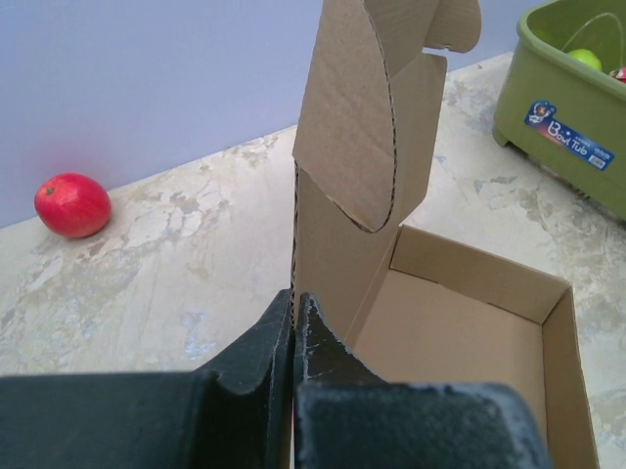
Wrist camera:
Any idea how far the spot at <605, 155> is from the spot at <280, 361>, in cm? Around 52.7 centimeters.
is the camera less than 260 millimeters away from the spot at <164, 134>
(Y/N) N
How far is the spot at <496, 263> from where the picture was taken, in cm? The spot at <496, 263> sits about 38.1 centimeters away.
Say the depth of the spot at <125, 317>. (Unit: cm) Depth: 42.3 centimeters.
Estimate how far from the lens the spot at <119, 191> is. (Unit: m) Maybe 0.534 meters.
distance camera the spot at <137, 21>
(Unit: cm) About 41.0 centimeters from the camera.
